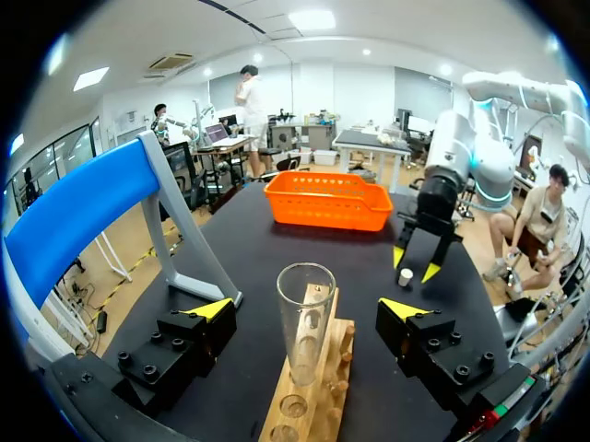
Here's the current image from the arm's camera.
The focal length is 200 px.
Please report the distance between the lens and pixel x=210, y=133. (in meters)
1.77
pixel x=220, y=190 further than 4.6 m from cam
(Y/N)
N
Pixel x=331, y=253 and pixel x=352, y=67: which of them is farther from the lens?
pixel x=352, y=67
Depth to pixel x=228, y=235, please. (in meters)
0.44
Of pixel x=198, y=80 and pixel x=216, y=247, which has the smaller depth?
pixel x=216, y=247
